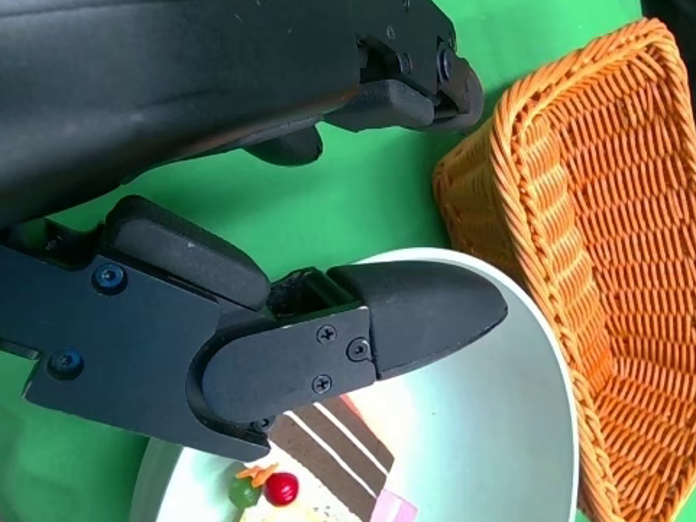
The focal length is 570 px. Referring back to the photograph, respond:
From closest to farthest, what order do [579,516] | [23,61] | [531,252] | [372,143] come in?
[23,61]
[531,252]
[372,143]
[579,516]

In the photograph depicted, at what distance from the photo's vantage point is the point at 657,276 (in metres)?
0.399

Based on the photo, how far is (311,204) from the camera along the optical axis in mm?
287

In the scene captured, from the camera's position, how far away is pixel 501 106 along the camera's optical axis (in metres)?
0.249

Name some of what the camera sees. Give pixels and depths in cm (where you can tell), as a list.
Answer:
- bowl [507,441]
- basket [611,269]: 41.4 cm

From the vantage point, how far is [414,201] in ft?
1.072

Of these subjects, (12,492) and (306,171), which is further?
(306,171)

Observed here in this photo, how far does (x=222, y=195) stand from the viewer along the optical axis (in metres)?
0.259

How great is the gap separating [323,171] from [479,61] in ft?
0.465

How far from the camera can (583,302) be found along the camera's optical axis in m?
0.406

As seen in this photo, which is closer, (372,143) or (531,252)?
(531,252)

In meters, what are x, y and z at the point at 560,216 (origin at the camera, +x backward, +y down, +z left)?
(-0.393, -0.032, -0.150)

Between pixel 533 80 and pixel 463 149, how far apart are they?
2.34 inches

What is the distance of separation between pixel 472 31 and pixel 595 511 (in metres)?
0.290

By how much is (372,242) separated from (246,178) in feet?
0.260

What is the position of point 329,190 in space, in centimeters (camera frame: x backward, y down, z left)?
(-29.2, -3.6, 0.9)

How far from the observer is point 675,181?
36.6 cm

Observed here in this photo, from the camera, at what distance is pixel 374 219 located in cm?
31.0
